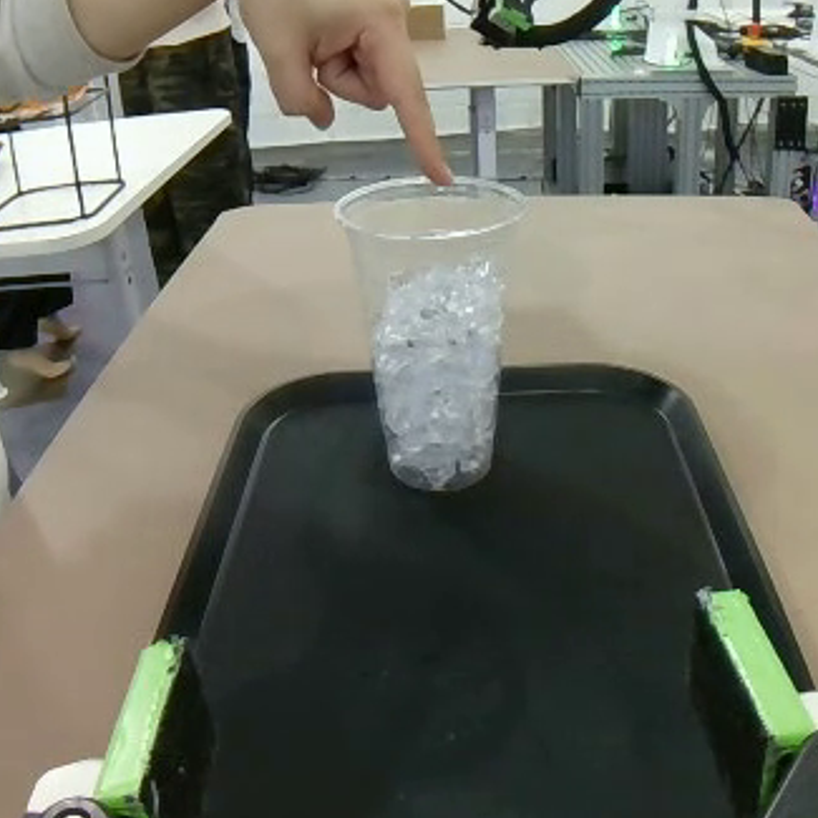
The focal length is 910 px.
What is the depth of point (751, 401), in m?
0.546
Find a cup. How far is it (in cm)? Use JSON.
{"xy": [434, 343], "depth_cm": 42.6}
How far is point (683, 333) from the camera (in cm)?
63.0
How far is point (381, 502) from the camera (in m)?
0.469
